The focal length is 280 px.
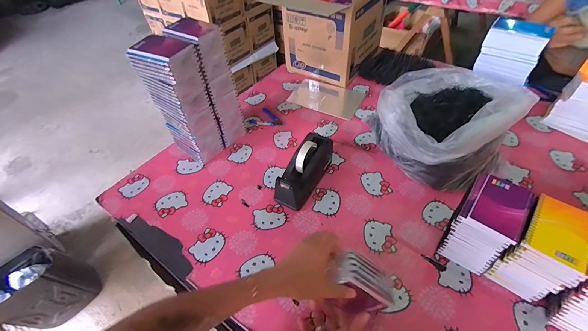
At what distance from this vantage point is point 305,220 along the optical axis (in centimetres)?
70.9

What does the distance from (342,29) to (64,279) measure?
1657mm

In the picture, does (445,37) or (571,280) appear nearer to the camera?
(571,280)

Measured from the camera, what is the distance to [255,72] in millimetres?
2582

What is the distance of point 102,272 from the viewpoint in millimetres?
1571

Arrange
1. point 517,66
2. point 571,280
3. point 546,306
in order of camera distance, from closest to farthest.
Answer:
point 571,280 < point 546,306 < point 517,66

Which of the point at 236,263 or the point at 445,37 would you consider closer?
the point at 236,263

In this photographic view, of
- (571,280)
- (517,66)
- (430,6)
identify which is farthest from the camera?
(430,6)

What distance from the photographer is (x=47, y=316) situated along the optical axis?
4.335 feet

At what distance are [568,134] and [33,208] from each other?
3.017 m

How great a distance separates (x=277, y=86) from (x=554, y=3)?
0.993 meters

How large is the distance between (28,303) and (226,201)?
3.879 feet

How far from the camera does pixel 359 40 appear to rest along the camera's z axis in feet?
3.381

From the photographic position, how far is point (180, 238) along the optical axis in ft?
2.291

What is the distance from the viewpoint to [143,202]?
0.780 meters

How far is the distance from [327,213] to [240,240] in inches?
9.00

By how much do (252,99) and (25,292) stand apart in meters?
1.301

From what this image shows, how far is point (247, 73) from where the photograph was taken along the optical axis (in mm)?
2496

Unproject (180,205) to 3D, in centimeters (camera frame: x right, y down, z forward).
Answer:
(-31.3, 10.9, 76.8)

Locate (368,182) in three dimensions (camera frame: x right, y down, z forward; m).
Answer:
(0.207, 0.049, 0.780)

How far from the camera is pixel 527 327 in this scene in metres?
0.528

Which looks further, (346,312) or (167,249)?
(167,249)

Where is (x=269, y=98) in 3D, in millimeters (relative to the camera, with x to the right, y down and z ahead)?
(-96, -261, 1086)
